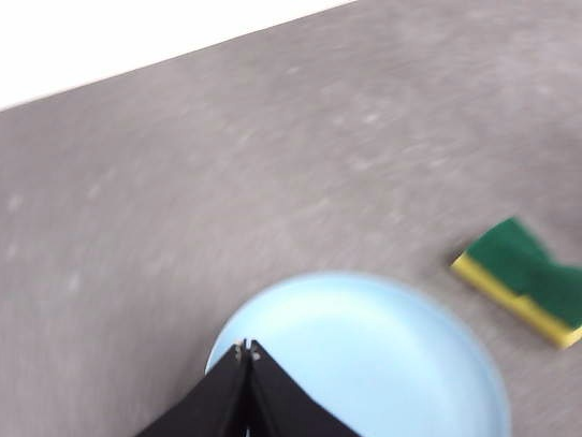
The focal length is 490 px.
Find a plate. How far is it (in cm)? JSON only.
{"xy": [382, 376], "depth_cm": 37.0}
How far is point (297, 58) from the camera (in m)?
0.71
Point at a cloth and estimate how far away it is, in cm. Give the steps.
Location: (523, 279)
Edges: (509, 309), (550, 256)
Span in pixels = √((550 − 509)² + (309 − 256)²) = 67 px
Physical span ≈ 5.9 cm
Depth = focal length × physical span ÷ span in pixels = 490 × 5.9 ÷ 67 = 43.1 cm
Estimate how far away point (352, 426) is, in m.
0.34
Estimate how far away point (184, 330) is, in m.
0.41
